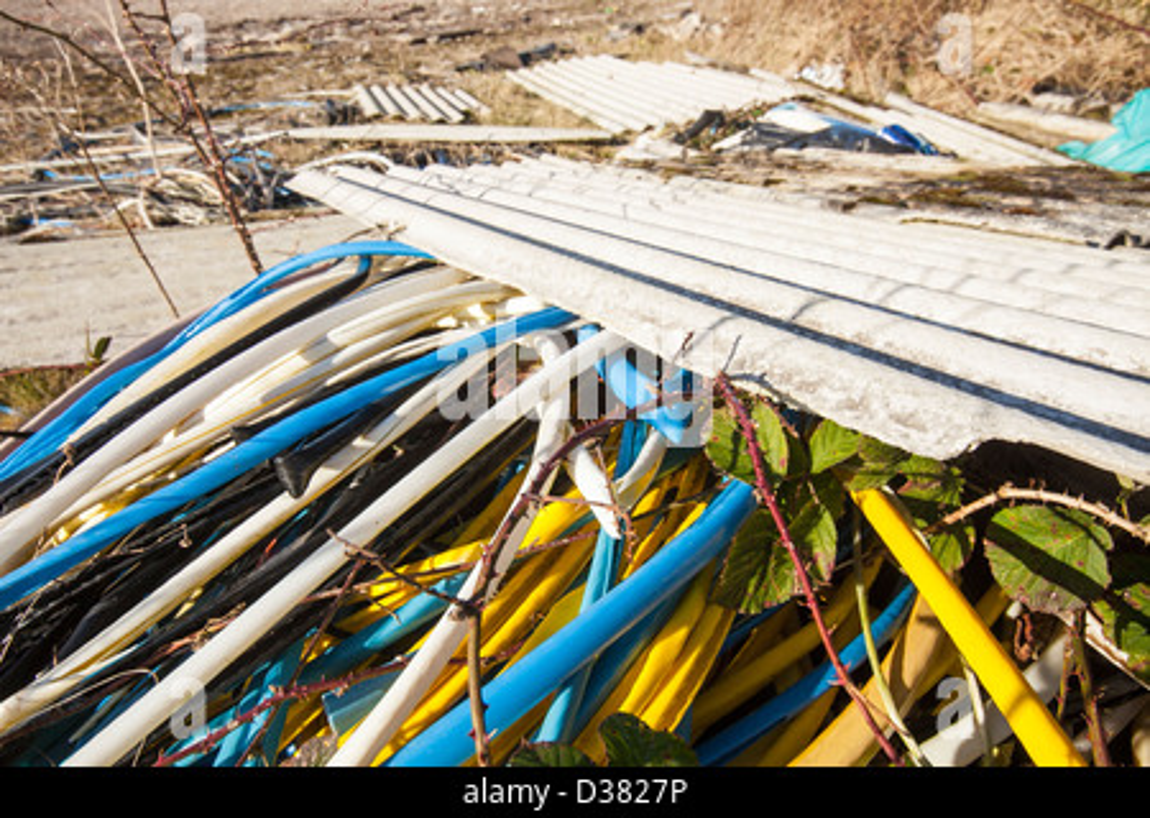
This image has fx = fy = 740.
(1) What is the direct line distance between the yellow plastic cable sheath near (969,635) and the thorny branch near (798,563)?
A: 9 centimeters B: 14 centimeters C: 5 centimeters D: 23 centimeters
Solution: B
(2) Ignore everything else; how wide is the blue plastic cable sheath near (583,635)?
A: 5 centimeters B: 3 centimeters
Solution: B
(3) Let's figure out how wide the white plastic cable sheath near (330,558) is. (in cm) No need to be exact.
Solution: 2 centimeters
(4) Along the viewing direction, how far away is the blue plastic cable sheath near (583,635)?
A: 108 centimeters B: 16 centimeters C: 30 centimeters D: 57 centimeters
Solution: D
(5) Estimate the distance that separates the blue plastic cable sheath near (583,635) and the corrugated cement sheet near (645,90).
A: 371 centimeters B: 107 centimeters C: 199 centimeters
Solution: A
